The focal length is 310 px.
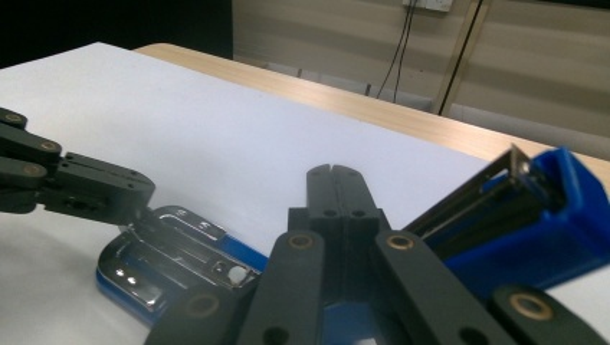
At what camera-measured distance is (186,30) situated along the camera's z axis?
0.975m

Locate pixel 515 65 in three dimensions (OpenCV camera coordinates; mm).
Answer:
(784, -396, 1151)

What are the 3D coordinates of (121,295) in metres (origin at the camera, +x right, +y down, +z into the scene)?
(-0.086, 0.058, 0.146)

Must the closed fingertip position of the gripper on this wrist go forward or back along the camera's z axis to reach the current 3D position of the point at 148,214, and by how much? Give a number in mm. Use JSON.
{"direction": "forward", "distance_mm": 47}

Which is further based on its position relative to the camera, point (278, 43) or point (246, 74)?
point (278, 43)

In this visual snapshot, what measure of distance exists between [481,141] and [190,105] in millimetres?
302

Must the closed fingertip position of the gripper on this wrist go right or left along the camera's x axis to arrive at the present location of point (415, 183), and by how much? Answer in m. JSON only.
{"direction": "right", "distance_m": 0.075}

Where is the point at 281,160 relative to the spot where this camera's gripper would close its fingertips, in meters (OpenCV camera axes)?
(-0.027, -0.016, 0.138)

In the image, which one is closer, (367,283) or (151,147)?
(367,283)

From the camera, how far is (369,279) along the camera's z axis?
0.079m

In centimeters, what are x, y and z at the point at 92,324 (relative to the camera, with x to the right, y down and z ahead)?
(-10.0, 7.2, 14.6)

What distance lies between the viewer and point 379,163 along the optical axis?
254 mm

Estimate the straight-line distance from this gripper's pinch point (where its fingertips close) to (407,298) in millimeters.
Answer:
61

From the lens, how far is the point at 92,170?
0.141m

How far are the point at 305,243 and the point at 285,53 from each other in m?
1.495

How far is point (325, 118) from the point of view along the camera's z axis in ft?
0.998

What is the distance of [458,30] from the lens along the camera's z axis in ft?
3.802

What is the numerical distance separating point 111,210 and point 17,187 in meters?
0.035

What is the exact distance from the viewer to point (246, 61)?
1554 mm

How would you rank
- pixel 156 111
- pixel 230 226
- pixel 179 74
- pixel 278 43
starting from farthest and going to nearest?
pixel 278 43, pixel 179 74, pixel 156 111, pixel 230 226

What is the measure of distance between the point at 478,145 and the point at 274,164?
0.218 m

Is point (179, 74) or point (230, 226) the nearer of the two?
point (230, 226)

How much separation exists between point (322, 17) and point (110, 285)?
1351 mm

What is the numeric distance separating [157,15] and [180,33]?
4.00 inches

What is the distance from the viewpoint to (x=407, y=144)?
0.278m

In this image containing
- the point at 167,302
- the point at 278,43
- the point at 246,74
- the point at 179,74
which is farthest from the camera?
the point at 278,43

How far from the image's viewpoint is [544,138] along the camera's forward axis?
1247 millimetres
